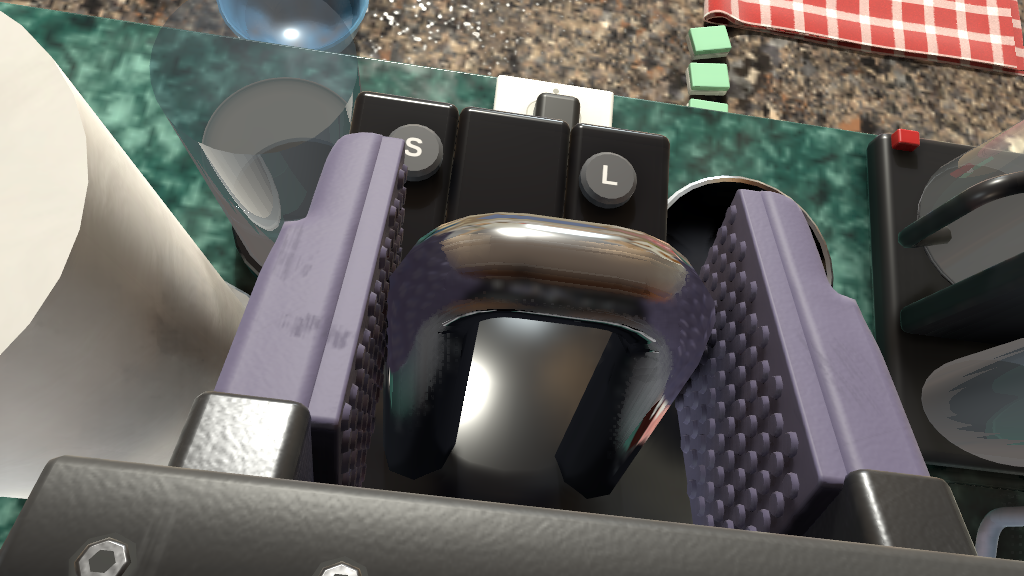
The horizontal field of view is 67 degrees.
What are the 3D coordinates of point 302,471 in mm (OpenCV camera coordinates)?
(-21, 18, 78)

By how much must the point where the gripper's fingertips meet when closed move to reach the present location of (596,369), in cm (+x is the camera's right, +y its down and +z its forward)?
(0.8, 2.0, 0.1)

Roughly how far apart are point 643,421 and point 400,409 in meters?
0.042

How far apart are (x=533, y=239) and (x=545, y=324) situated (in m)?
0.086

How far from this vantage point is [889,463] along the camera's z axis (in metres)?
0.085

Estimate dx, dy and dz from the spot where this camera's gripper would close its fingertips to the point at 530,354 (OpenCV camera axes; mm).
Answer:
(-2, 21, 49)

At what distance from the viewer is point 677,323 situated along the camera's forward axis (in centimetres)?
10.9

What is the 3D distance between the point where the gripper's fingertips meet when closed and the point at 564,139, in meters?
0.157

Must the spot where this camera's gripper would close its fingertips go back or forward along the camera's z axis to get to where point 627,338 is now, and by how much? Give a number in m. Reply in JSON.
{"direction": "back", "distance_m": 0.017}

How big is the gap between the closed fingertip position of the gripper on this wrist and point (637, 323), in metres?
0.028

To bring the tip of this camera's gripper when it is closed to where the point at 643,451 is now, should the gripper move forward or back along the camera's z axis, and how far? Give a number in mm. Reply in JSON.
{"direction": "forward", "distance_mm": 44}

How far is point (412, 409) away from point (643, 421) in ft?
0.130

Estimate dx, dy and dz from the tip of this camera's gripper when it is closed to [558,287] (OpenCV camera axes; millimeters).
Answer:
(-1, 6, -27)

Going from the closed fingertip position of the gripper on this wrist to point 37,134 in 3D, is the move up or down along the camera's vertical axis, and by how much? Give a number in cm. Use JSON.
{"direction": "up", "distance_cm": 3.4}

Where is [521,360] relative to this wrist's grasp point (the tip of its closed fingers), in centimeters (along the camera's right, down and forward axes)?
(-0.5, 2.3, 4.7)

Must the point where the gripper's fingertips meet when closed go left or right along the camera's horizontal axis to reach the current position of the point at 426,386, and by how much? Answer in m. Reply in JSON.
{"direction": "left", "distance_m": 0.021}

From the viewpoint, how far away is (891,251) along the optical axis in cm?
52.3

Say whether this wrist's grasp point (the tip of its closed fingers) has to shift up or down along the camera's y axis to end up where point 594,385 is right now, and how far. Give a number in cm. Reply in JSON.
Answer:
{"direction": "down", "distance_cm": 2.3}

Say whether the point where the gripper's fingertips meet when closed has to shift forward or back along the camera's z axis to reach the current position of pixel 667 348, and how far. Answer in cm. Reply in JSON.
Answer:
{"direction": "back", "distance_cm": 1.9}

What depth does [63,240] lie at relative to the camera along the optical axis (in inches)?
7.59
